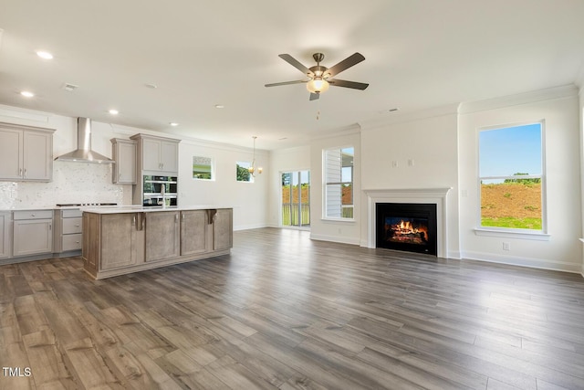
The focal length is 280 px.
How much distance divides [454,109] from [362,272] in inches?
138

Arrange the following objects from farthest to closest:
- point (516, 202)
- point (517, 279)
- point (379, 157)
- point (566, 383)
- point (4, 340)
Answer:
point (379, 157), point (516, 202), point (517, 279), point (4, 340), point (566, 383)

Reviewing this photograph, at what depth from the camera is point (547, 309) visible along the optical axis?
9.40 ft

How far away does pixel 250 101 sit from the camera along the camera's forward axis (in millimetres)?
4984

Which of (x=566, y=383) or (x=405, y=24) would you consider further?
(x=405, y=24)

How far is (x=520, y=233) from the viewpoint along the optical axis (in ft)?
15.5

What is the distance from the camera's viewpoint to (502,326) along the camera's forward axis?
2.48 meters

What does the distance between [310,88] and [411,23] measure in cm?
116

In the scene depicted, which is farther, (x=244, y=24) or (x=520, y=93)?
(x=520, y=93)

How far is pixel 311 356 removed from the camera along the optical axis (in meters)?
2.02

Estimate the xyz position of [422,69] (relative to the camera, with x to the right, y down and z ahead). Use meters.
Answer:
(1.73, -1.67, 3.72)

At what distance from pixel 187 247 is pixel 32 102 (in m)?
3.83

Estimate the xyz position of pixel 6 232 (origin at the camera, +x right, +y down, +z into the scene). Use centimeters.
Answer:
(-491, 64, 480)

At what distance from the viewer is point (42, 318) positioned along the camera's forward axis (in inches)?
104

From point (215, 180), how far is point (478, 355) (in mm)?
7956

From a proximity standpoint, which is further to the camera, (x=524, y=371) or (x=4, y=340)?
(x=4, y=340)

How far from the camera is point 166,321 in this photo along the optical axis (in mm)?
2578

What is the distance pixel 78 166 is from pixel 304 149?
6.16 metres

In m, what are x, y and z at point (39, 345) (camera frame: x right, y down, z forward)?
(-1.96, 1.17, 2.16)

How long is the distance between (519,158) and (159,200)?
7.56 metres

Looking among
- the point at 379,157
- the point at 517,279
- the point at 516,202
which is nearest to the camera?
the point at 517,279

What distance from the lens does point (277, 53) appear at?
3297 millimetres

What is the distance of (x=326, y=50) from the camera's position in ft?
10.6
